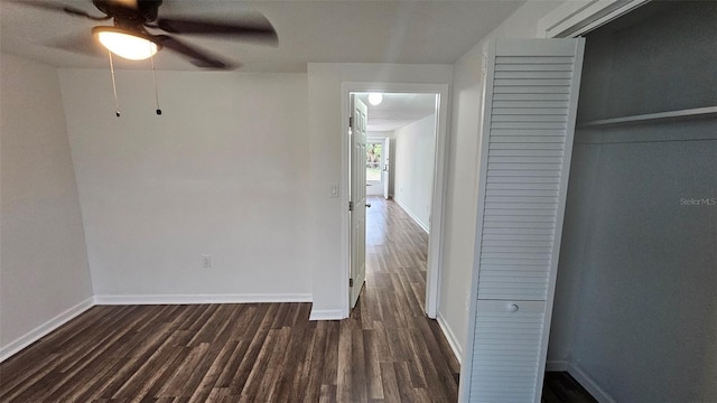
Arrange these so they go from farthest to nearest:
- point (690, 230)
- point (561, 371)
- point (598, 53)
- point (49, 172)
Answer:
point (49, 172)
point (561, 371)
point (598, 53)
point (690, 230)

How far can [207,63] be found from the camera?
2080 mm

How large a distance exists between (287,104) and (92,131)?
5.72ft

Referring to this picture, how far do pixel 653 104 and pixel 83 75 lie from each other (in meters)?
4.05

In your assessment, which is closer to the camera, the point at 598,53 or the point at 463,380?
the point at 463,380

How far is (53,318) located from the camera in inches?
94.8

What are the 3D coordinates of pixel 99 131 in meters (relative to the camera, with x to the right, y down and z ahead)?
(-2.31, -0.62, 2.54)

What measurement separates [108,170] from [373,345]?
282cm

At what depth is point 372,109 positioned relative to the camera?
466cm

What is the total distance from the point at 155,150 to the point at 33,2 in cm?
137

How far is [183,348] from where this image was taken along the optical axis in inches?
85.3

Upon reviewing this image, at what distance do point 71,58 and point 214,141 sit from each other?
3.74ft

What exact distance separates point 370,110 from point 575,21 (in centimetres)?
382

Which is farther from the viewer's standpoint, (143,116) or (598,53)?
(143,116)

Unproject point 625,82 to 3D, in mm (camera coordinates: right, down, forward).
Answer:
(1481, -661, 1575)

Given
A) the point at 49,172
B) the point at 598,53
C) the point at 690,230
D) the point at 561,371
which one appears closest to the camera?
the point at 690,230

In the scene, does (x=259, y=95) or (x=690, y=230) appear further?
(x=259, y=95)

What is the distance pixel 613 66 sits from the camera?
1620 mm

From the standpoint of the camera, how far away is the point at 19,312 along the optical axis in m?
2.16

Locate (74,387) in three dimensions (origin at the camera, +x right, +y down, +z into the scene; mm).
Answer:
(-1795, 1179, 1796)

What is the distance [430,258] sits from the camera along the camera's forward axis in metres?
2.54

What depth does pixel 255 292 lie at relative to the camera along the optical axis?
9.37 ft

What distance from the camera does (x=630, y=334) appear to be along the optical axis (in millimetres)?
1587
